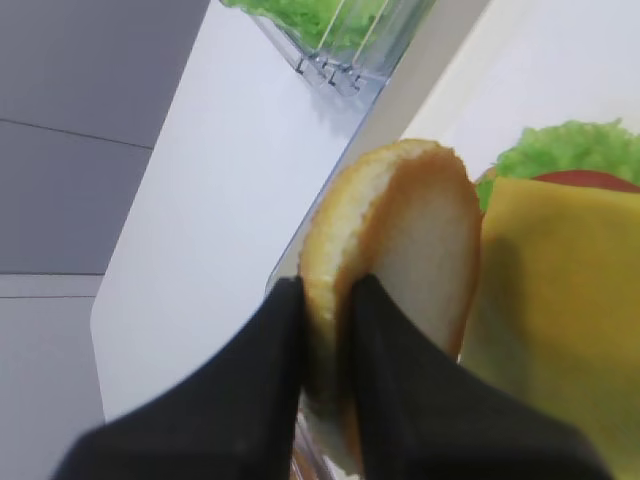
- What's the camera's distance to the frilly green lettuce @ (565,150)? Answer in cm. Reply in plain English.
- The camera is separated from the frilly green lettuce @ (565,150) by 19.3 centimetres.
- What's the camera's distance to the point at (340,433)? Answer in cm. Reply in plain English.
- The camera is separated from the point at (340,433) by 11.7 centimetres.
- What's the camera's distance to the point at (45,329)? Answer in cm. Reply in plain English.
- The camera is separated from the point at (45,329) by 72.5 centimetres.
- What's the camera's distance to the point at (123,364)? Answer in cm. Reply in plain English.
- The camera is separated from the point at (123,364) by 63.3 centimetres.
- What's the camera's distance to the point at (300,236)? Answer in cm. Reply in plain English.
- The camera is separated from the point at (300,236) by 31.7 centimetres.
- What's the camera's distance to the point at (338,281)? Answer in cm. Reply in plain English.
- The camera is separated from the point at (338,281) by 11.0 centimetres.
- Give the depth of the point at (282,234) relative to the camera. Answer in cm. Reply in plain English.
- The camera sees the point at (282,234) at a depth of 38.5 centimetres.
